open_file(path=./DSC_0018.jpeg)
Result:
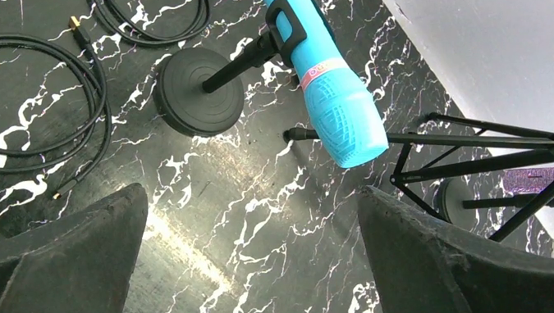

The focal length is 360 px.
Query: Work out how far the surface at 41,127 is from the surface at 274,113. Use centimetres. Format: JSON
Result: {"result_cm": 28.5}
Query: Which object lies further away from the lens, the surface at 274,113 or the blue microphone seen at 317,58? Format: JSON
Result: {"result": "surface at 274,113"}
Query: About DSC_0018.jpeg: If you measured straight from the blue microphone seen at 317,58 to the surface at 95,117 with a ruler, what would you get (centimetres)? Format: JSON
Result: {"result_cm": 23.9}
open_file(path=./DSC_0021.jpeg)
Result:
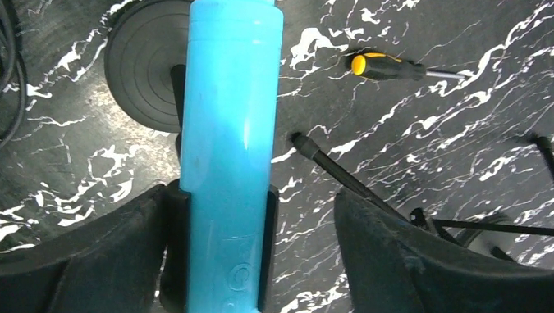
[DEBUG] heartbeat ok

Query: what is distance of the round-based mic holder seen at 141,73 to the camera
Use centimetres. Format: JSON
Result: {"result_cm": 28.1}
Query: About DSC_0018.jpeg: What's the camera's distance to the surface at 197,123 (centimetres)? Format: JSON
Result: {"result_cm": 41.0}
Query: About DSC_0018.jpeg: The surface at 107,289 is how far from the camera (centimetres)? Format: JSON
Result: {"result_cm": 10.8}
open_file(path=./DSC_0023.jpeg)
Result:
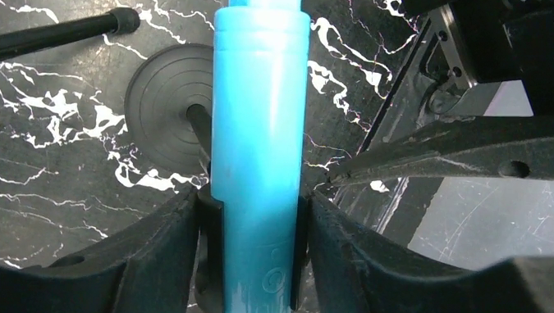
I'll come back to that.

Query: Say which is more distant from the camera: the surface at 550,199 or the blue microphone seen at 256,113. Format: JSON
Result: {"result": "surface at 550,199"}
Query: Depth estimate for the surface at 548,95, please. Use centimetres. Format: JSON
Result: {"result_cm": 14.2}
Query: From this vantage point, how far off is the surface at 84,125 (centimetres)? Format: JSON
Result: {"result_cm": 28.0}
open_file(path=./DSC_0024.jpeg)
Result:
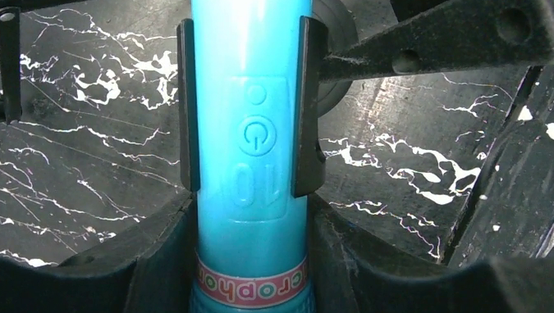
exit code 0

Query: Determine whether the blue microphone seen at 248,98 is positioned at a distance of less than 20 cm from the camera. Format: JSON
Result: {"result": true}
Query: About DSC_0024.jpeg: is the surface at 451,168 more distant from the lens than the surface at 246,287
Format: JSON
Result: {"result": true}
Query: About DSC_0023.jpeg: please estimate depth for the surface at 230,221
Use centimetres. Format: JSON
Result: {"result_cm": 11.9}
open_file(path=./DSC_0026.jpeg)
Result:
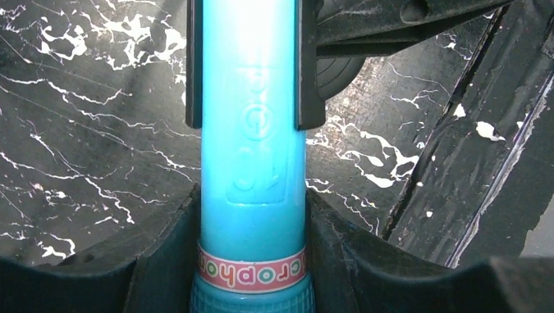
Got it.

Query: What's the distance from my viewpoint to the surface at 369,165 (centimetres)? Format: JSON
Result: {"result_cm": 32.6}
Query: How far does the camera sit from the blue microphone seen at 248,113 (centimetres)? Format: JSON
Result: {"result_cm": 9.8}
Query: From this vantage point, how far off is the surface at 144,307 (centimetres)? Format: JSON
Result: {"result_cm": 6.8}
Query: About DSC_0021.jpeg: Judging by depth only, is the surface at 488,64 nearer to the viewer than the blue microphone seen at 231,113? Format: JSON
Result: {"result": false}
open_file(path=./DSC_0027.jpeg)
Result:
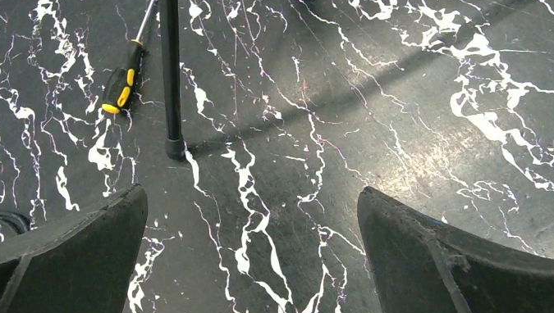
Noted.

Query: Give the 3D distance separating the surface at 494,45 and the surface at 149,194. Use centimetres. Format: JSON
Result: {"result_cm": 32.9}
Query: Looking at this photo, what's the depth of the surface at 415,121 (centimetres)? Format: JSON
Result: {"result_cm": 29.3}
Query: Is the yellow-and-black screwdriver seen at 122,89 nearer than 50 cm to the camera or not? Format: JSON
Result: {"result": true}
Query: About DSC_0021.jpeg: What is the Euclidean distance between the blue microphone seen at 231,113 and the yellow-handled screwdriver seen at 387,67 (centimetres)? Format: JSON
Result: {"result_cm": 26.3}
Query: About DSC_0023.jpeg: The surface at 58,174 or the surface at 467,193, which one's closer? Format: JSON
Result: {"result": "surface at 58,174"}
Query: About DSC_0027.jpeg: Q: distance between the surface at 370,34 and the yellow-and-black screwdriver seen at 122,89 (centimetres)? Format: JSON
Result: {"result_cm": 25.1}
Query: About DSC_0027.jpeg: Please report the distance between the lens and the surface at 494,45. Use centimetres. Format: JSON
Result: {"result_cm": 29.3}
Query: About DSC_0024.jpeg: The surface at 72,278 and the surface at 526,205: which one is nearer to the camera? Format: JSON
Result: {"result": "surface at 72,278"}
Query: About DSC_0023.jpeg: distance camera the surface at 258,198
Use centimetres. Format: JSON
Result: {"result_cm": 11.6}
